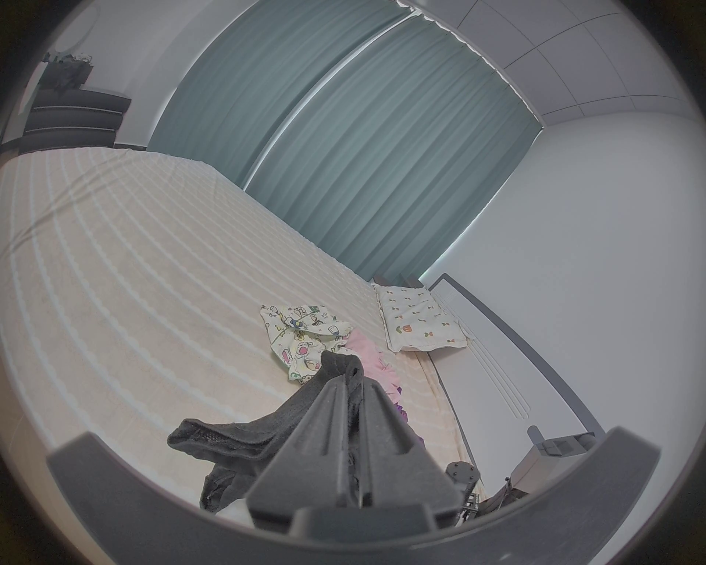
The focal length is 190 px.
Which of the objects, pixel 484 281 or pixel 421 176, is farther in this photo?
pixel 421 176

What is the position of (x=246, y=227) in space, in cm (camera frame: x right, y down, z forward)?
(-49.6, -26.1, 81.9)

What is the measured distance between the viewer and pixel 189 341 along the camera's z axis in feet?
0.963

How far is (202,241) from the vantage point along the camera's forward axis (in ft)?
1.721

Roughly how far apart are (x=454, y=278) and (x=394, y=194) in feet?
2.748

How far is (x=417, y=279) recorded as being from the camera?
1708mm

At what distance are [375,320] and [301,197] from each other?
3.951 ft

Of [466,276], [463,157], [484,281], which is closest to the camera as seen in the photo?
[484,281]

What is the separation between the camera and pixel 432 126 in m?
1.264

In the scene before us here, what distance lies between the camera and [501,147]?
1266mm

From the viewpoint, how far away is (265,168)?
4.654 ft

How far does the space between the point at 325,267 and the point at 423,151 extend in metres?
1.284

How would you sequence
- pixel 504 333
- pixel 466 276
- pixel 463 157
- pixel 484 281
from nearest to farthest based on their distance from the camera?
1. pixel 504 333
2. pixel 484 281
3. pixel 466 276
4. pixel 463 157

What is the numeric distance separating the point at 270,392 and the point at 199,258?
0.424 meters

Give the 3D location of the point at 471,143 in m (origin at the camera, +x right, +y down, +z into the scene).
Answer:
(1.070, -1.237, 1.289)

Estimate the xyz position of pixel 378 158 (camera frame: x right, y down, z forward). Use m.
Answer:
(0.225, -1.012, 1.394)

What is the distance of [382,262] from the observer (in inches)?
68.80

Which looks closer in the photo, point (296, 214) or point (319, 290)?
point (319, 290)

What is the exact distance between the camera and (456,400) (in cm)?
71.6

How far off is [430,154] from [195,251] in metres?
1.746

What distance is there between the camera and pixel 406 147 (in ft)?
4.428

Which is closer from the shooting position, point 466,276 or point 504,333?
point 504,333

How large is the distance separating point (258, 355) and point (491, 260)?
1374mm
